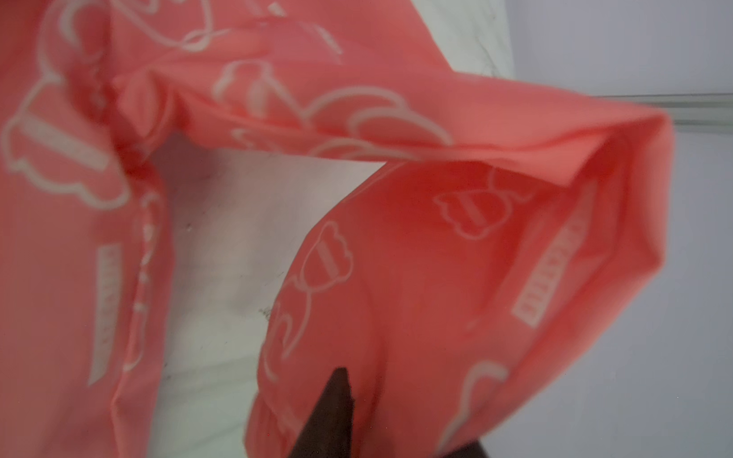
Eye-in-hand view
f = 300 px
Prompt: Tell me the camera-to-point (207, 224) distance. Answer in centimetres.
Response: approximately 15.7 cm

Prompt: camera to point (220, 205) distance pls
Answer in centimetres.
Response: approximately 16.0 cm

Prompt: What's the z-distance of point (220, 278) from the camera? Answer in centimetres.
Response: approximately 17.0 cm

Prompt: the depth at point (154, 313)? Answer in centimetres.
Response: approximately 15.1 cm

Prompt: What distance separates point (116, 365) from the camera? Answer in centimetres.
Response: approximately 14.6 cm

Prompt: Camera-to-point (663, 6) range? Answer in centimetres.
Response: approximately 30.6 cm

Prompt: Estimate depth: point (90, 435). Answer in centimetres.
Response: approximately 14.4 cm

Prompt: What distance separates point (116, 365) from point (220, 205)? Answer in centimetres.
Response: approximately 8.0 cm

